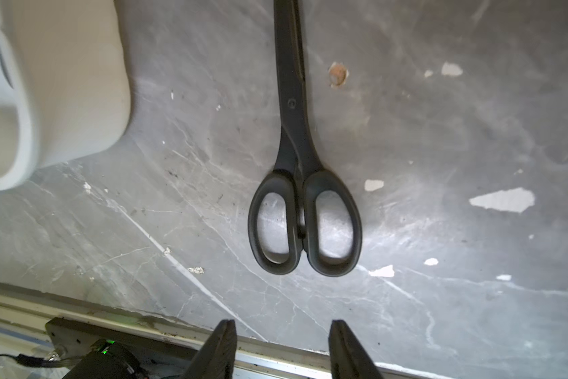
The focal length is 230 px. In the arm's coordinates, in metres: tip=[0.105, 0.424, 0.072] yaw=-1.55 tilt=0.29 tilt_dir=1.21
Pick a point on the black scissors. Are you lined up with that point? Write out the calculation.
Black scissors: pixel (297, 152)
Spot straight below the gripper: (303, 253)
Offset right in the picture ≈ -0.007 m
Offset up in the picture ≈ 0.061 m
Picture right, in the arm's axes = (cos(yaw), sin(yaw)) = (cos(-1.55), sin(-1.55)) = (0.021, -1.000)
Picture up, in the arm's axes = (-sin(yaw), cos(yaw)) = (1.000, 0.021)
Move = offset right · picture right + offset up · picture up = -0.007 · (0.021, -1.000) + 0.061 · (1.000, 0.021) = (0.061, 0.008) m
Target = tip + move = (0.105, 0.424) + (0.061, 0.008) = (0.166, 0.432) m
Length of the move = √(0.061² + 0.008²) = 0.062 m
Lined up (within 0.02 m)? 0.062 ≥ 0.02, so no
